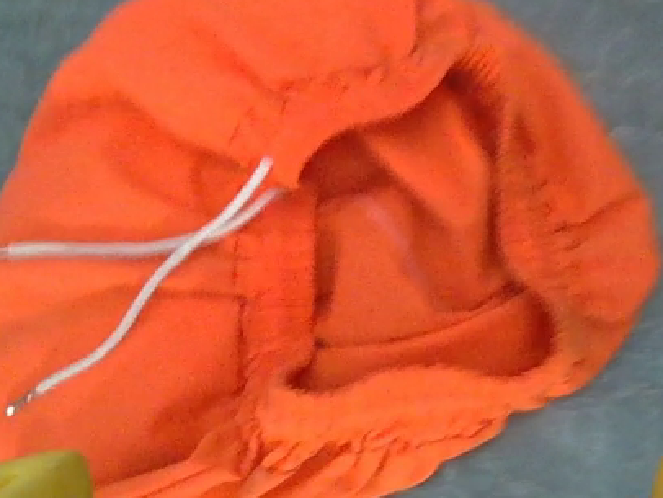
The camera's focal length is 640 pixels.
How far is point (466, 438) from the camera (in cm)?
29.0
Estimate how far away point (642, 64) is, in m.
0.384
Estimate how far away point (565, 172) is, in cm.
34.5
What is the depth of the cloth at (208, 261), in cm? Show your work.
Actual size: about 29.1 cm
Endpoints: (22, 145), (490, 437)
Size in the image = sqrt((490 - 22)^2 + (437 - 145)^2) = 552 px
Depth = focal length * actual size / size in the image = 640 * 29.1 / 552 = 33.7 cm
